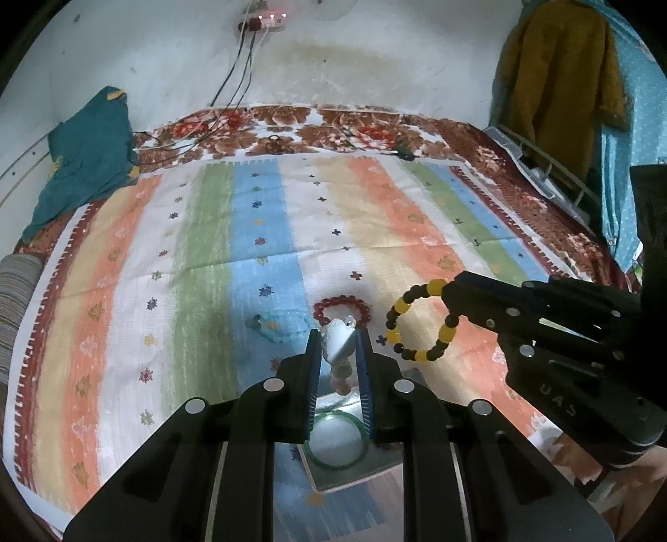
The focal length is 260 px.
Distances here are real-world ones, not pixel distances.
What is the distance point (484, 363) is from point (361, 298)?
8.70 inches

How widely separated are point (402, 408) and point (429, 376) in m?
0.279

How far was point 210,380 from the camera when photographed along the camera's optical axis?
0.267 meters

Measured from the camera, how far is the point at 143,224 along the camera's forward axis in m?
0.426

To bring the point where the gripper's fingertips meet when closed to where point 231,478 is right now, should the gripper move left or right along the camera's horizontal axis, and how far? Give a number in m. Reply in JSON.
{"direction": "left", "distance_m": 0.023}

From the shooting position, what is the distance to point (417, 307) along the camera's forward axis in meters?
0.389

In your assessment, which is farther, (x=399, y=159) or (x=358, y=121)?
(x=358, y=121)

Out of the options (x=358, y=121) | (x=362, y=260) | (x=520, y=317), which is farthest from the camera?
(x=358, y=121)

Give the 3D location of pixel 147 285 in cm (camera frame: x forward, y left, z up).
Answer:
(33.5, 31.3, -1.7)

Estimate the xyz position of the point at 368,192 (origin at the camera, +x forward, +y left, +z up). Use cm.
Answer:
(59.5, -7.3, 20.0)

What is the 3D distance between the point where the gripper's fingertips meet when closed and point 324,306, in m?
0.238

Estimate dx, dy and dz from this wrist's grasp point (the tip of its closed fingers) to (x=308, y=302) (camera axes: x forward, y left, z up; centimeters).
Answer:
(23.8, 4.3, -0.5)

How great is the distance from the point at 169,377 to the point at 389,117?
3.653ft

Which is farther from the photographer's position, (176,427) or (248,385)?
(248,385)

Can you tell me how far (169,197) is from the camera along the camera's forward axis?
0.492 meters

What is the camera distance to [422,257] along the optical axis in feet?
1.523

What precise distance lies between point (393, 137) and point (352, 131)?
15.5 cm

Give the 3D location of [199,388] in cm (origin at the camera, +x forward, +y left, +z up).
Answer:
(25.5, 16.8, -13.7)

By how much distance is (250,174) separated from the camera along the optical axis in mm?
587

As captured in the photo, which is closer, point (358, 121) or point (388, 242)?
point (388, 242)

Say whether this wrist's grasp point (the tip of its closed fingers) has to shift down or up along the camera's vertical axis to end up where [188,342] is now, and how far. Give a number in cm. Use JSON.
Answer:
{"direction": "down", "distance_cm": 5.5}

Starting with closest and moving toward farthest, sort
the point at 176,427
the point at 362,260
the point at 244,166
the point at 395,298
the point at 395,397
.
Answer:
the point at 176,427
the point at 395,397
the point at 395,298
the point at 362,260
the point at 244,166

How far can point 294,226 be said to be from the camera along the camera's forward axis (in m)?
0.475

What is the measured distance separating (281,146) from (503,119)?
113.6cm

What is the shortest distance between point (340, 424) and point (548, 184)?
1237 mm

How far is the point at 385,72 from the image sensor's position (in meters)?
0.796

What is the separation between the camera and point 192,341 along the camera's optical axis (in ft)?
0.970
